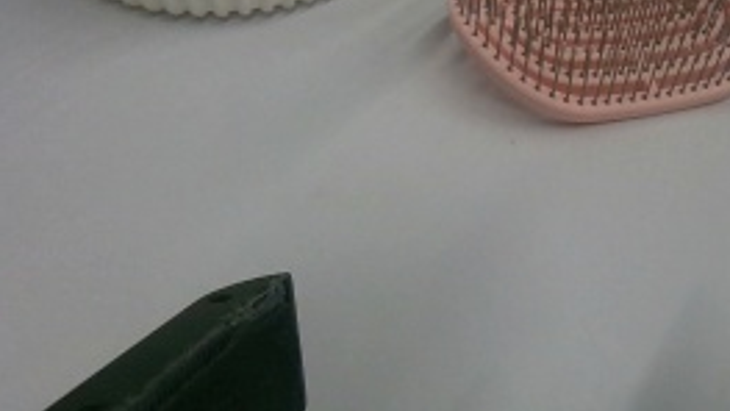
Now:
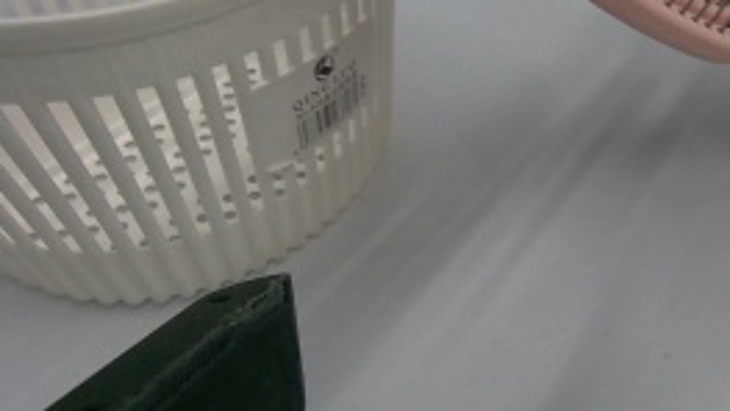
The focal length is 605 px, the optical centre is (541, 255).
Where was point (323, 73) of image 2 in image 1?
out of view
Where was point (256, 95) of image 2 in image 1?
out of view
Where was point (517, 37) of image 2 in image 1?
out of view
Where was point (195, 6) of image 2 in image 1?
out of view
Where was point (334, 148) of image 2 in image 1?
out of view
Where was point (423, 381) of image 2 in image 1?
[464, 100]
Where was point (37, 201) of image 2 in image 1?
out of view
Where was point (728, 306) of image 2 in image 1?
out of view
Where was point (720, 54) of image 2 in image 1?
out of view
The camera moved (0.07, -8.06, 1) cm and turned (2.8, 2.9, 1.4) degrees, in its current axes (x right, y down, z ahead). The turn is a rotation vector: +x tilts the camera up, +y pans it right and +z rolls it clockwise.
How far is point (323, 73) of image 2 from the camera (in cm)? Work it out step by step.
Same point in image 1: out of view, so can't triangulate
Depth: about 16.8 cm
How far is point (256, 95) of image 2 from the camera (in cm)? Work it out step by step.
Same point in image 1: out of view, so can't triangulate
Depth: about 15.2 cm
